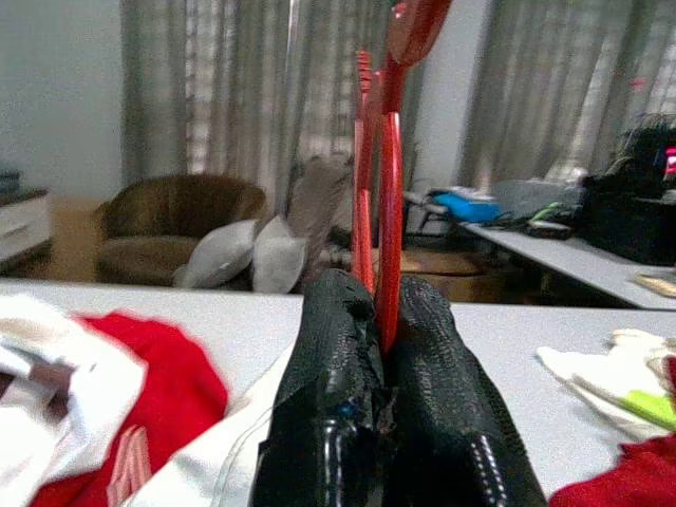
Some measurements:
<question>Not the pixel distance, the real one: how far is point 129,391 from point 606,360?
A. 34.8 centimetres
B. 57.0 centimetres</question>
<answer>B.</answer>
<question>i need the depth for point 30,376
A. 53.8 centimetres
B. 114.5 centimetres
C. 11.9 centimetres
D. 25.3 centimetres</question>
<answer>D.</answer>
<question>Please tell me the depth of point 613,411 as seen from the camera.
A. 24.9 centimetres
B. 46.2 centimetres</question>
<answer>B.</answer>
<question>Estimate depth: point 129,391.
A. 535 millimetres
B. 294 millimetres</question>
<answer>B.</answer>
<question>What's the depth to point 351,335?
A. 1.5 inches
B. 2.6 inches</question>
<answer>B.</answer>
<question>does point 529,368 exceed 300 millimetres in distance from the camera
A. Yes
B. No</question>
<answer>A.</answer>
